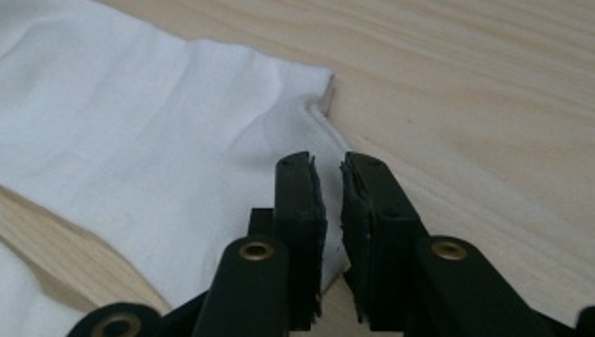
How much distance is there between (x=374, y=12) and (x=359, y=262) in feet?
0.39

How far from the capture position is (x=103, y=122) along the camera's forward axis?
147 mm

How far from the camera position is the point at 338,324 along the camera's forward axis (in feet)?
0.37

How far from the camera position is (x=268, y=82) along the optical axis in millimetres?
139

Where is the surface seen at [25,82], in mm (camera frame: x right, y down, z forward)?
(-105, -33, 156)

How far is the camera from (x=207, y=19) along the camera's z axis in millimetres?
170

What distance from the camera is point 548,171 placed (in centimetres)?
12.8

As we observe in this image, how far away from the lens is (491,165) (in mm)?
131

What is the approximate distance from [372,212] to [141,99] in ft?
0.35

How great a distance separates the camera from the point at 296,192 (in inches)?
3.20

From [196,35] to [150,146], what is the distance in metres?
0.06

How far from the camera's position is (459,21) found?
0.520 feet

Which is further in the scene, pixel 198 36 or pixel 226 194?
pixel 198 36

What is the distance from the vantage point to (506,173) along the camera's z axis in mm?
129

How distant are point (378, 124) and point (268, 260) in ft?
0.28

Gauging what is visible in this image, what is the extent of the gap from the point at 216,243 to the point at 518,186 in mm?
92

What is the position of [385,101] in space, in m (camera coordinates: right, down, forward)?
(0.031, -0.024, 0.145)

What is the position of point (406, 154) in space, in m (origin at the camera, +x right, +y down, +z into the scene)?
(0.035, -0.005, 0.135)

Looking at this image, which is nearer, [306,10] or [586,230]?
[586,230]

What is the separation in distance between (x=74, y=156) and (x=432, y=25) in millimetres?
140

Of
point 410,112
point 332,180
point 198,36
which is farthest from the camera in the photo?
point 198,36

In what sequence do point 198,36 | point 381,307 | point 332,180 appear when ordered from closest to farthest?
point 381,307 → point 332,180 → point 198,36

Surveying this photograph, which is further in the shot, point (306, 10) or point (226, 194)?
point (306, 10)
